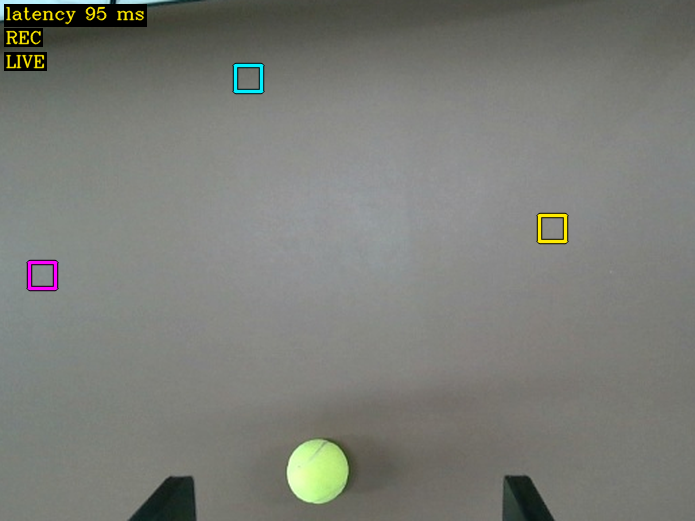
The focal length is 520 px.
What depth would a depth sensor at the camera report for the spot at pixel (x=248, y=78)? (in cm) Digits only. 60.6
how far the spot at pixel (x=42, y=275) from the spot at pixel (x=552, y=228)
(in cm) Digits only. 57.9
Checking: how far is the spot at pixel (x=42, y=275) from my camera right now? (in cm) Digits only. 61.4
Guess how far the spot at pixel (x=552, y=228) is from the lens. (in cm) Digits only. 57.0
